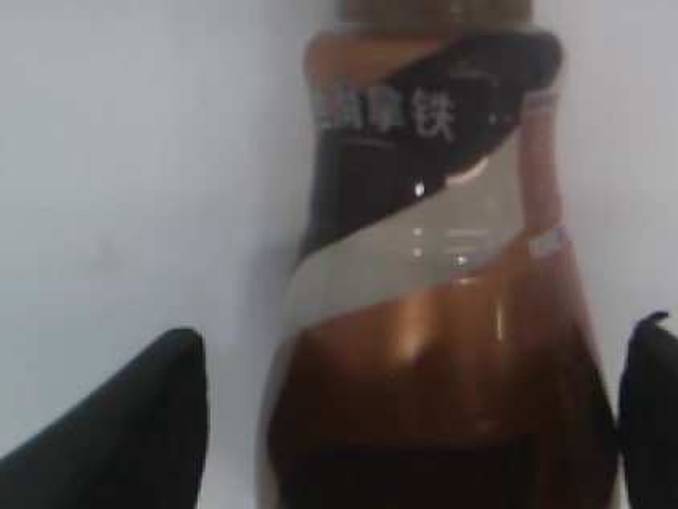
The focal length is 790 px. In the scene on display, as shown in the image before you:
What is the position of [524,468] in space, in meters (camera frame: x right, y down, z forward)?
(0.024, 0.028, 0.105)

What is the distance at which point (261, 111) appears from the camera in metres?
0.143

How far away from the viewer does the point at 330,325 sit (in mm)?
110

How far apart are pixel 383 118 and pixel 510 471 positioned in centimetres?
4.9

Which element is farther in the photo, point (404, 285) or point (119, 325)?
point (119, 325)

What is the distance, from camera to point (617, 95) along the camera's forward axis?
0.140 meters

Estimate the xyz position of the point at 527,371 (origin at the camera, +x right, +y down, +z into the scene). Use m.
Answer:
(0.025, 0.015, 0.105)

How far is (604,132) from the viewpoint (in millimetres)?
142

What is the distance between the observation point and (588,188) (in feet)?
0.478

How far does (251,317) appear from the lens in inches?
6.16

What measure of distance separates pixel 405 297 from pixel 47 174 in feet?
0.259

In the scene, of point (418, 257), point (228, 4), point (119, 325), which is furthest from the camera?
point (119, 325)

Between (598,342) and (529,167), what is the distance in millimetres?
65

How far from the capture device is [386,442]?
10.5 centimetres

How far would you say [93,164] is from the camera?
0.484 ft

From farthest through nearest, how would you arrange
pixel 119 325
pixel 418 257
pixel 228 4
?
pixel 119 325
pixel 228 4
pixel 418 257

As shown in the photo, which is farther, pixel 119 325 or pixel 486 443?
pixel 119 325

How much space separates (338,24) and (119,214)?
0.212 ft

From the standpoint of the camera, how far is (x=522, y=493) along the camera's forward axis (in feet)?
0.346

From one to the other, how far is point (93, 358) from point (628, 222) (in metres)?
0.106

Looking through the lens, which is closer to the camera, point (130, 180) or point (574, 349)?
point (574, 349)

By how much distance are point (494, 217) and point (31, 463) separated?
6.0cm

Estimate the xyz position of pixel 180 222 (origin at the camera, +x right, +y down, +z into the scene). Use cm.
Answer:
(-2.9, -0.6, 15.1)
